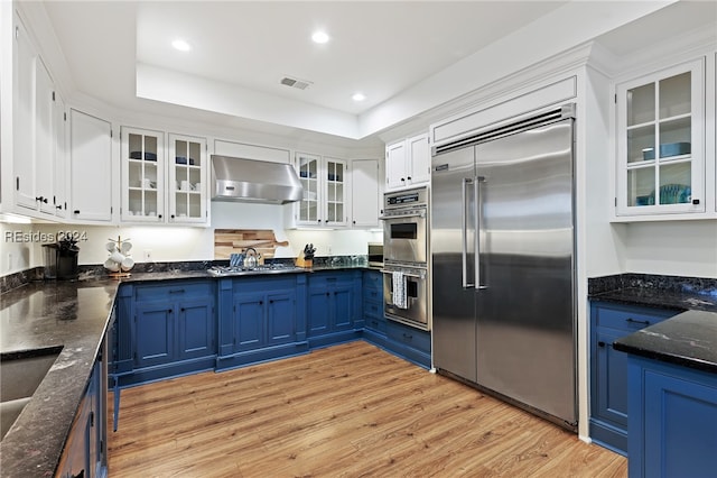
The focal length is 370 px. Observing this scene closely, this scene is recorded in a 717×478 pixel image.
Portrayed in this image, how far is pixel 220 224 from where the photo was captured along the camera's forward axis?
13.8 feet

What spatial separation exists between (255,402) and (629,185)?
3169 millimetres

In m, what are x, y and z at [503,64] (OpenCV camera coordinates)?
(1.09, -1.30, 2.74)

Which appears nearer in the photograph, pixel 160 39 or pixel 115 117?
pixel 160 39

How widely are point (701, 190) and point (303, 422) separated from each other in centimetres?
294

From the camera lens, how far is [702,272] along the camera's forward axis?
2387mm

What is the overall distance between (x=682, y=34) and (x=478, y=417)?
2772 mm

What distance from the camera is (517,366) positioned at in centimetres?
274

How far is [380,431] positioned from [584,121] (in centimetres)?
243

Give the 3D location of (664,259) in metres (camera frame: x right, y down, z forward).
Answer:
(2.14, 0.14, 2.55)

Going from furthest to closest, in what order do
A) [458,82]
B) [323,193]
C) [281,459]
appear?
[323,193] → [458,82] → [281,459]

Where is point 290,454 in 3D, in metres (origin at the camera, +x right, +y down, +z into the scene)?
(-0.41, 1.30, 2.21)

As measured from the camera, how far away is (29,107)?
192 cm

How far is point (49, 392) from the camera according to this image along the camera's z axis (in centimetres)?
97

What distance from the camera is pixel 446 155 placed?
3.29 meters

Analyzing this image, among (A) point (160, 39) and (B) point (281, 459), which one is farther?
(A) point (160, 39)

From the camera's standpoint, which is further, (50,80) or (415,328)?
(415,328)

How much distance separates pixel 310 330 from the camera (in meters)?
4.21

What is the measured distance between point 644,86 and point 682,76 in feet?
0.64

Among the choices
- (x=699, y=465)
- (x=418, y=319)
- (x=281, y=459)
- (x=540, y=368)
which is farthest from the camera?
(x=418, y=319)

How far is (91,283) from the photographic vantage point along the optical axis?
117 inches

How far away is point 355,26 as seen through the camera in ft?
8.55

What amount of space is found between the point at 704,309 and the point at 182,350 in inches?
152
